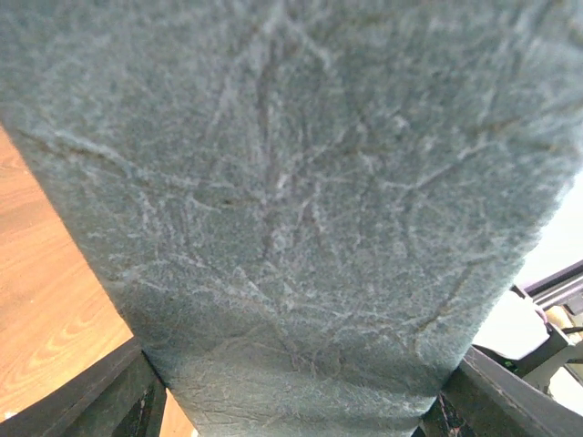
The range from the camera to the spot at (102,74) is 4 centimeters.
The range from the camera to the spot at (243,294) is 6 centimeters.
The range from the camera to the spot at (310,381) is 8 centimeters.
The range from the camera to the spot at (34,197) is 46 centimeters.
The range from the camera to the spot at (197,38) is 4 centimeters.
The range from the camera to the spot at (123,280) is 6 centimeters.
